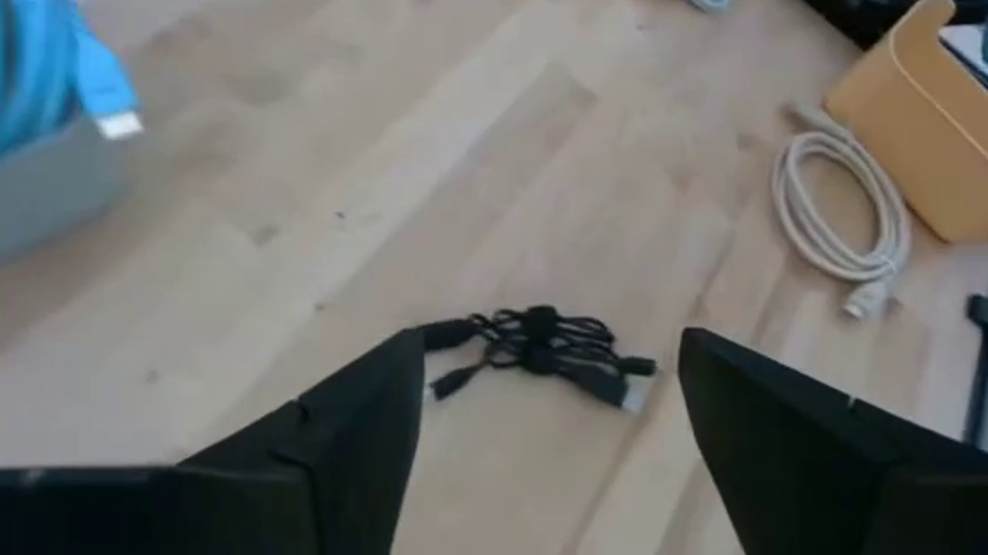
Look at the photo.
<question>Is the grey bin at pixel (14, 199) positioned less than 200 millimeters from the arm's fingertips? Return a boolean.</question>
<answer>false</answer>
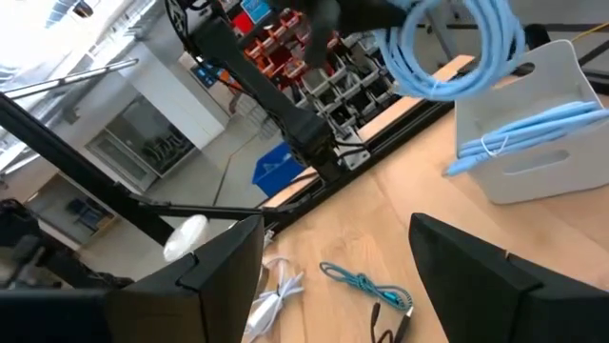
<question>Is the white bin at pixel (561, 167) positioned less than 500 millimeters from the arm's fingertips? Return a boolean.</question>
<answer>true</answer>
